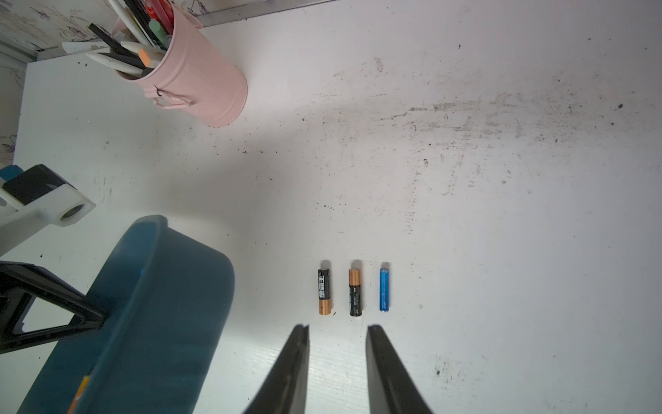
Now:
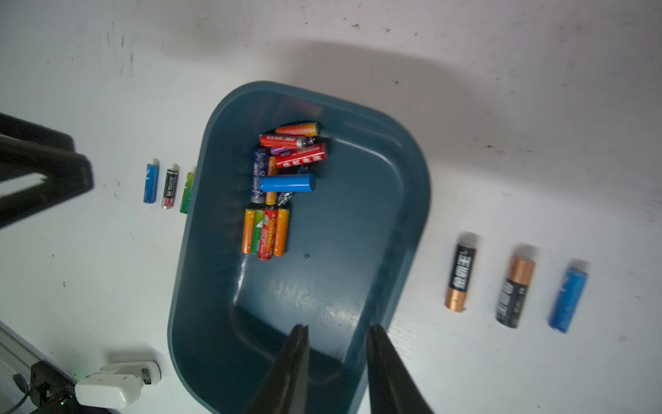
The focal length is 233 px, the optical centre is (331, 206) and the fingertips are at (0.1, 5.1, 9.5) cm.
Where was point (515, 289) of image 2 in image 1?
[352, 289]
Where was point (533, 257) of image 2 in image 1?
[361, 267]
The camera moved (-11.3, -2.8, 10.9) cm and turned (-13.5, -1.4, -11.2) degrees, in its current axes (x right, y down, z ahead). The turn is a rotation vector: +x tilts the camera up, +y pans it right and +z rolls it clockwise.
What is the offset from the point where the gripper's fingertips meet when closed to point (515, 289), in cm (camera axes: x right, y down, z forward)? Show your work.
Same point in image 1: (352, 289)
Lens distortion: small
With the camera's turn undone = (352, 289) rotated by (13.5, 1.4, 11.2) degrees = (346, 234)
Parallax in x = 346 - 515 = -169 px
Pixels from centre = 346 - 331 = 15 px
Depth = (focal length × move right - pixels from centre × move ahead) / parallax = (233 × (-11.3) - 15 × 10.9) / (-169) = (-2632.9 - 163.5) / (-169) = -2796.4 / (-169) = 16.5 cm
Right of the camera ≈ 13.1 cm
Down from the camera ≈ 5.5 cm
Offset = (right, down, depth) - fingertips = (13.1, 5.5, 16.5) - (0.1, 5.1, 9.5) = (13.0, 0.4, 7.0) cm
Between the fingers? no
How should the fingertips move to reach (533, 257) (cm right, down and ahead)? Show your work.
Same point in image 1: (361, 267)
Lens distortion: small
With the camera's turn undone = (361, 267) rotated by (13.5, 1.4, 11.2) degrees = (359, 216)
Parallax in x = 359 - 533 = -174 px
Pixels from centre = 359 - 331 = 28 px
Depth = (focal length × move right - pixels from centre × move ahead) / parallax = (233 × (-11.3) - 28 × 10.9) / (-174) = (-2632.9 - 305.2) / (-174) = -2938.1 / (-174) = 16.9 cm
Right of the camera ≈ 14.7 cm
Down from the camera ≈ 3.5 cm
Offset = (right, down, depth) - fingertips = (14.7, 3.5, 16.9) - (0.1, 5.1, 9.5) = (14.6, -1.6, 7.4) cm
Between the fingers? no
